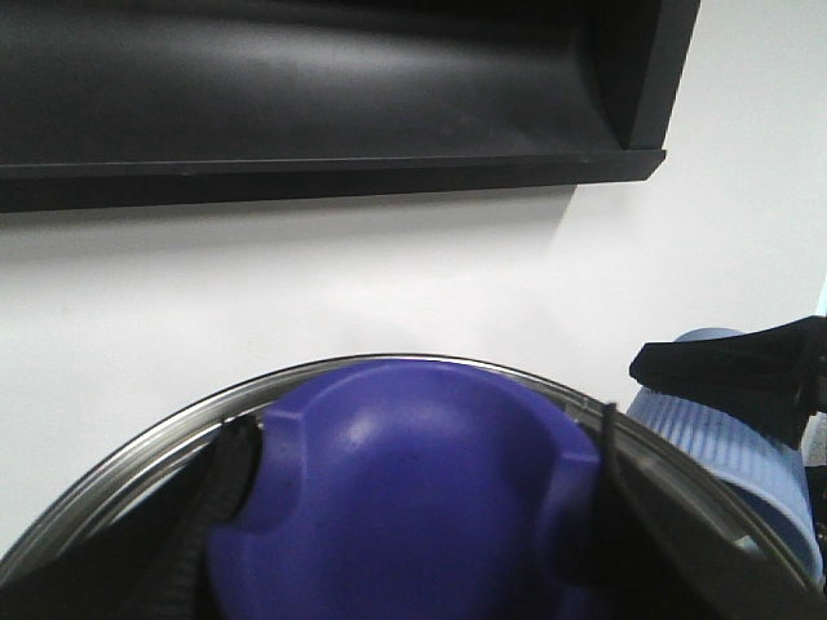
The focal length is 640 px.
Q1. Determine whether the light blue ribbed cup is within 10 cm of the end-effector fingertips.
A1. no

